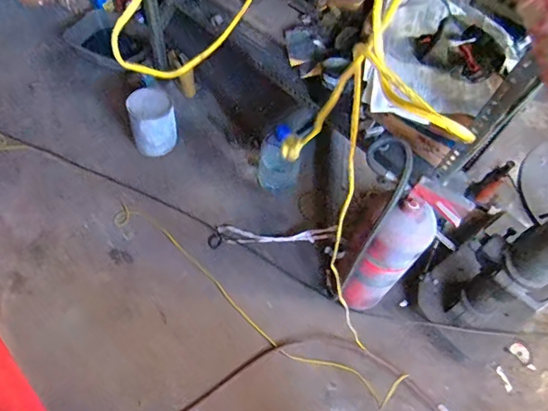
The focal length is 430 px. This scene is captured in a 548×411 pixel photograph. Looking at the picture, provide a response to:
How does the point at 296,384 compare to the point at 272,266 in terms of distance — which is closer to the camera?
the point at 296,384

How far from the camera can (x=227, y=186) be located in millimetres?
1726

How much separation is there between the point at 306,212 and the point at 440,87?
0.747 metres

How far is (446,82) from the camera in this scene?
1029 mm

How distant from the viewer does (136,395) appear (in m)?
1.273

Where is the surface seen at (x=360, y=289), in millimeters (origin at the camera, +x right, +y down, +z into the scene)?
(256, 248, 1280)

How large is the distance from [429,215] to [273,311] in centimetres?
72.7

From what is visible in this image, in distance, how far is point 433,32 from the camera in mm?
1084

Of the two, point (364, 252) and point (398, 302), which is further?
point (398, 302)

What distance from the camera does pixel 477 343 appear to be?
1.386 meters

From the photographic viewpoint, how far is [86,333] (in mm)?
1361

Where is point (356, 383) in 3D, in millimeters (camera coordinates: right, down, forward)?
(256, 554, 1343)

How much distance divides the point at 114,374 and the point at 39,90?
1332mm

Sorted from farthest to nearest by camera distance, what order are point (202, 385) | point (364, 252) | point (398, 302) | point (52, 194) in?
point (52, 194), point (398, 302), point (202, 385), point (364, 252)

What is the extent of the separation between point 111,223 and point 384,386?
1091mm

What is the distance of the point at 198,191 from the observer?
173.5 centimetres

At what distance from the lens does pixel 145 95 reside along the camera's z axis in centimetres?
163.8

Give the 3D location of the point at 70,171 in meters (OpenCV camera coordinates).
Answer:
(-0.816, -0.134, 1.732)

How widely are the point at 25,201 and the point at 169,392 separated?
3.053 ft

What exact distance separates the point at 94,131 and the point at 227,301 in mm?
927

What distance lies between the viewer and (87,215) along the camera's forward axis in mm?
1622

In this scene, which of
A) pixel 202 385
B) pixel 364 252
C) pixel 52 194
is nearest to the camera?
pixel 364 252

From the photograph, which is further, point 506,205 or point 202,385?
point 506,205
